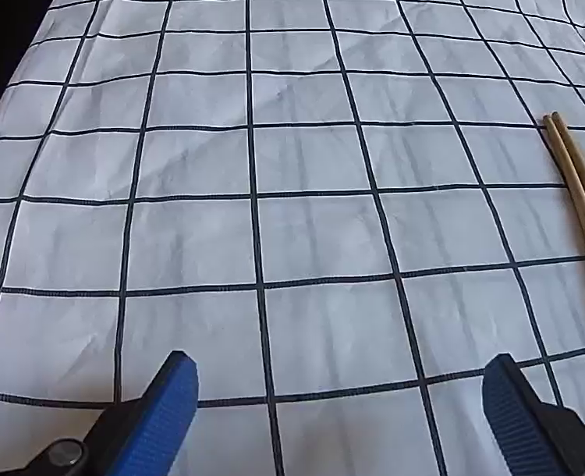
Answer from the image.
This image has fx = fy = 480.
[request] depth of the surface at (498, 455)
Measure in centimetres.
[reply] 12.5 cm
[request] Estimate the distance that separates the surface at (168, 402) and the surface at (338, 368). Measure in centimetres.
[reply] 6.0 cm
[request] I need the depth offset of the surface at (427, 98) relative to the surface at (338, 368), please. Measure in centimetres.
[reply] 7.6 cm
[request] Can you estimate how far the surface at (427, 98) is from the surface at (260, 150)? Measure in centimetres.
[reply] 8.7 cm
